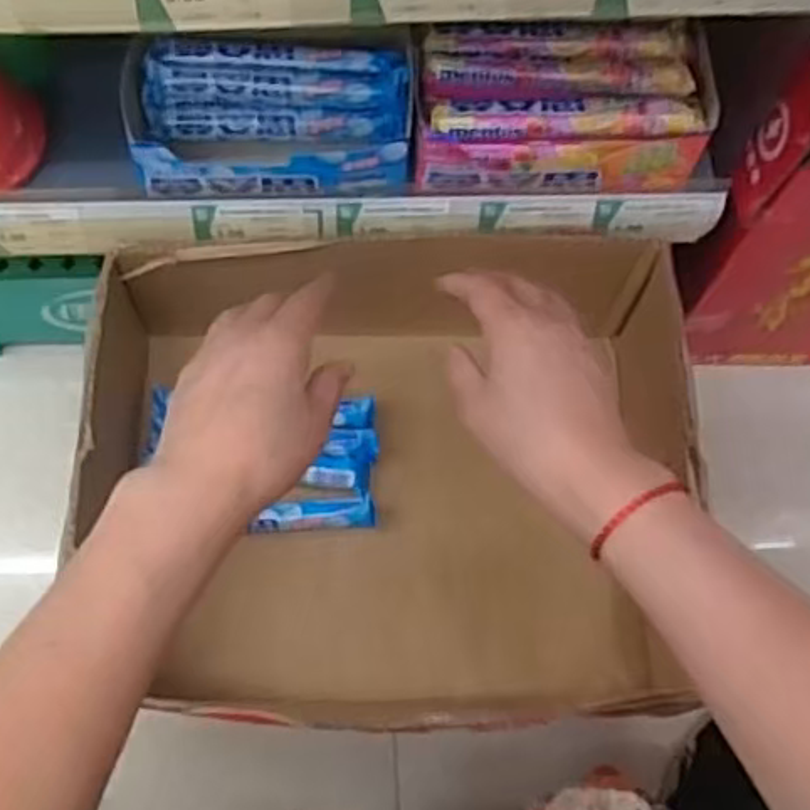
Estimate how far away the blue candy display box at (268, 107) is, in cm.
60.7
